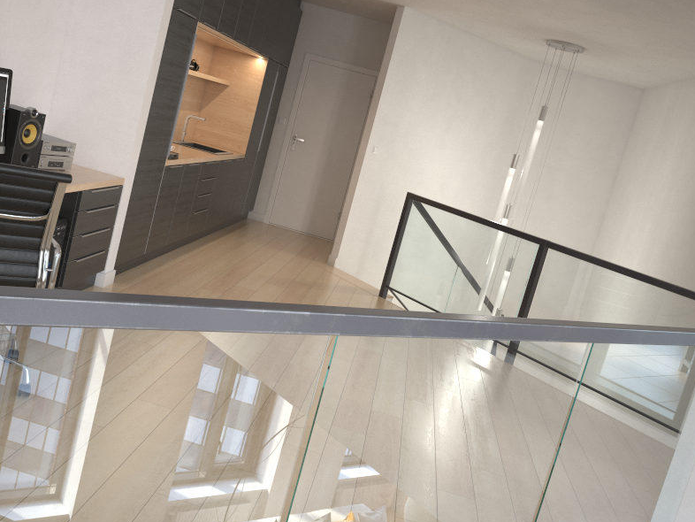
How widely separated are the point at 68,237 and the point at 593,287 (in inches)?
141

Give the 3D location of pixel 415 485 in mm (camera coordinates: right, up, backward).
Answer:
(173, -573, -2028)

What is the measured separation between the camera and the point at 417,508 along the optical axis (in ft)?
6.77

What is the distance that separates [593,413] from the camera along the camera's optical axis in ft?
8.17

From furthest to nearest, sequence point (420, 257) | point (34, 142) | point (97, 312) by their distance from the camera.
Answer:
point (420, 257), point (34, 142), point (97, 312)

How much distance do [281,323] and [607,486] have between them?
5.42ft

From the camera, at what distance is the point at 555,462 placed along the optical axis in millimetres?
2433

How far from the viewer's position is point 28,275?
329 centimetres

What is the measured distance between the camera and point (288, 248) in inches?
333

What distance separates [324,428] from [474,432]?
0.54 m

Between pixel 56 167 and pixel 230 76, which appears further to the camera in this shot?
pixel 230 76

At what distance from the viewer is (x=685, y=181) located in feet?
22.4

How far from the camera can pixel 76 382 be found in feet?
4.42

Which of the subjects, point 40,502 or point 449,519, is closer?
point 40,502

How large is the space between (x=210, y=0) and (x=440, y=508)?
468 cm

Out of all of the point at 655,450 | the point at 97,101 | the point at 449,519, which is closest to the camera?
the point at 449,519

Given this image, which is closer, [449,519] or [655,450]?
[449,519]

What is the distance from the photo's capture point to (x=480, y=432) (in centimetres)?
214

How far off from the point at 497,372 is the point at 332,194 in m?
7.61

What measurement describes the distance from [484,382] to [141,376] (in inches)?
39.0

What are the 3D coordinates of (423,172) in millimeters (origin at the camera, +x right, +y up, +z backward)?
(819, 955, -8485)

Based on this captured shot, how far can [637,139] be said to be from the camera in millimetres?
8775

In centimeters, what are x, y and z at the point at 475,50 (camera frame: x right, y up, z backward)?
(138, 227, -842)
